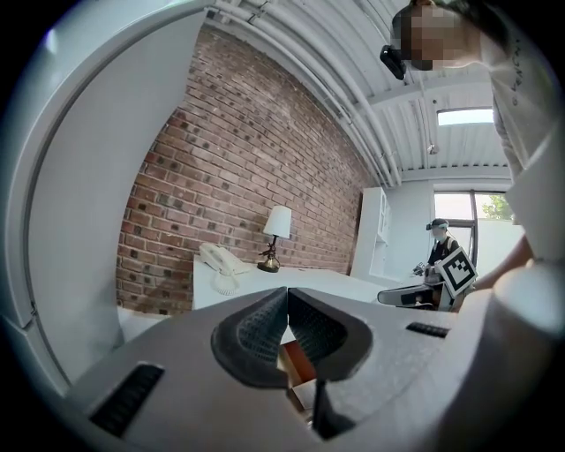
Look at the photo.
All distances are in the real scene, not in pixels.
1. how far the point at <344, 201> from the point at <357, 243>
23.0 inches.
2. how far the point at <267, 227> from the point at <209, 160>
19.4 inches.
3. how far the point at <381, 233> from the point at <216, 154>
78.8 inches.
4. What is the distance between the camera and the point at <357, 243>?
63.4 inches.
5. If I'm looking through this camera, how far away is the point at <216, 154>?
25.4 inches.
